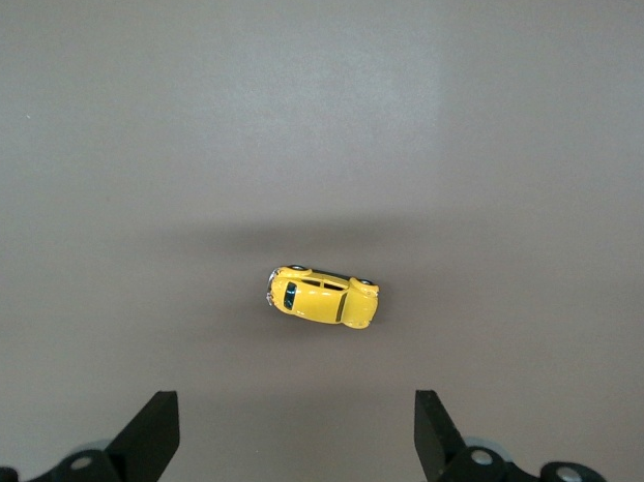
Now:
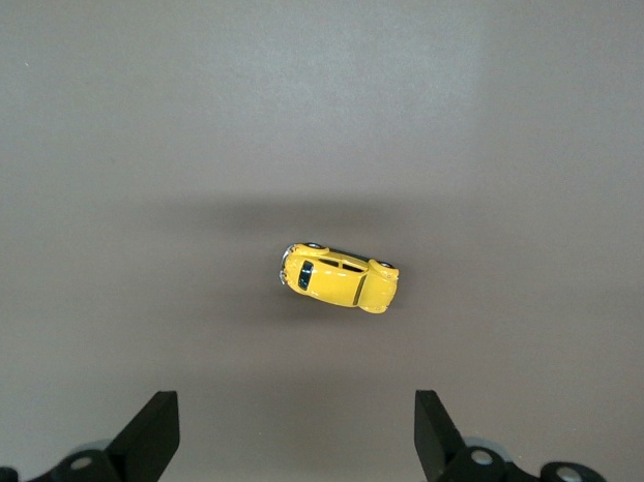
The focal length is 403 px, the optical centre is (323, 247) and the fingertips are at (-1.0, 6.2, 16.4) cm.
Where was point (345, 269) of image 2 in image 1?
[327, 288]
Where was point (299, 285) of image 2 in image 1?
[285, 306]
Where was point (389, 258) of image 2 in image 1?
[369, 275]
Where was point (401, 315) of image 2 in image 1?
[384, 329]
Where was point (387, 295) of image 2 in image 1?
[369, 310]
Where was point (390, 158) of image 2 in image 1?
[364, 182]
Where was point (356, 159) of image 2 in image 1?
[332, 185]
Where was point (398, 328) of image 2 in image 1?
[382, 341]
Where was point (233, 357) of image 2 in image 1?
[227, 377]
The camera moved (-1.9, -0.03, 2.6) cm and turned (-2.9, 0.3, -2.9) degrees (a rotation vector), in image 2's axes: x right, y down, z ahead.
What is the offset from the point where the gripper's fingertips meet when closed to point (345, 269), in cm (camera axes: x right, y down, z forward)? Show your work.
In image 1: (327, 288)
Lens distortion: small
Corrected for the turn = (327, 288) rotated by (2.9, -0.3, 2.9) degrees = (323, 268)
Shift in x = 323 - 345 = -22 px
Pixels from centre = 323 - 323 = 0 px
Depth = (focal length * move right - pixels from centre * move ahead) / shift = (403 * (-1.9) - 0 * 2.6) / (-22) = (-765.7 - 0) / (-22) = -765.7 / (-22) = 34.8 cm
Right of the camera = (x - centre x) * depth / focal length = (345 - 323) * 34.8 / 403 = 1.9 cm
Down from the camera = (y - centre y) * depth / focal length = (269 - 247) * 34.8 / 403 = 1.9 cm
From the fingertips = (right, down, depth) - fingertips = (1.9, 1.9, 34.8) - (-1.0, 6.2, 16.4) = (2.9, -4.3, 18.4) cm
Between the fingers? no
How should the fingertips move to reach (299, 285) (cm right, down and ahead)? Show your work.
In image 1: (285, 306)
Lens distortion: small
Corrected for the turn = (285, 306) rotated by (2.9, -0.3, 2.9) degrees = (281, 283)
Shift in x = 281 - 299 = -18 px
Pixels from centre = 281 - 323 = -42 px
Depth = (focal length * move right - pixels from centre * move ahead) / shift = (403 * (-1.9) - (-42) * 2.6) / (-18) = (-765.7 - (-109.2)) / (-18) = -656.5 / (-18) = 36.5 cm
Right of the camera = (x - centre x) * depth / focal length = (299 - 323) * 36.5 / 403 = -2.2 cm
Down from the camera = (y - centre y) * depth / focal length = (285 - 247) * 36.5 / 403 = 3.4 cm
From the fingertips = (right, down, depth) - fingertips = (-2.2, 3.4, 36.5) - (-1.0, 6.2, 16.4) = (-1.2, -2.8, 20.1) cm
Between the fingers? no
